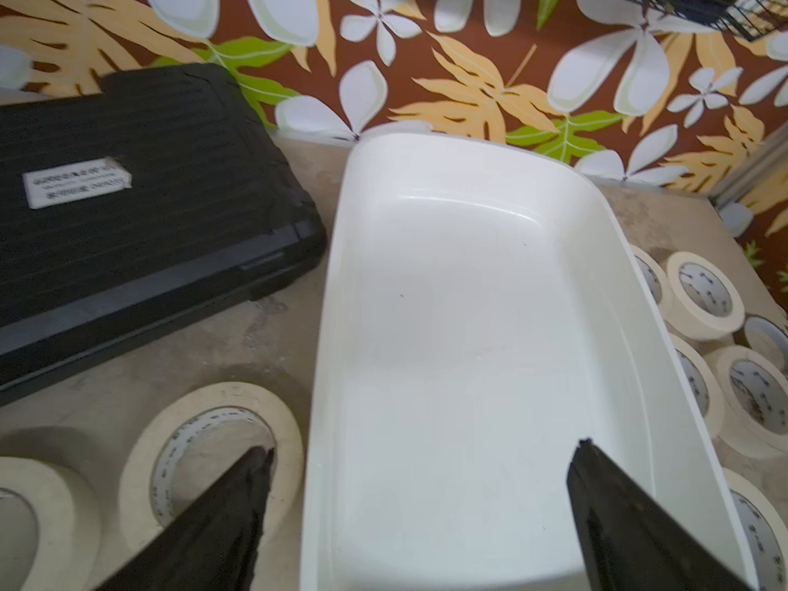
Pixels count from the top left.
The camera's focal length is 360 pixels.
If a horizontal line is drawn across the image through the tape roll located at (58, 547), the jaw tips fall above it.
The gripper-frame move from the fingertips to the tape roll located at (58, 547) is 22.3 cm left, 15.4 cm down and 6.0 cm forward.
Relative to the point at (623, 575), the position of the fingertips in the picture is higher.
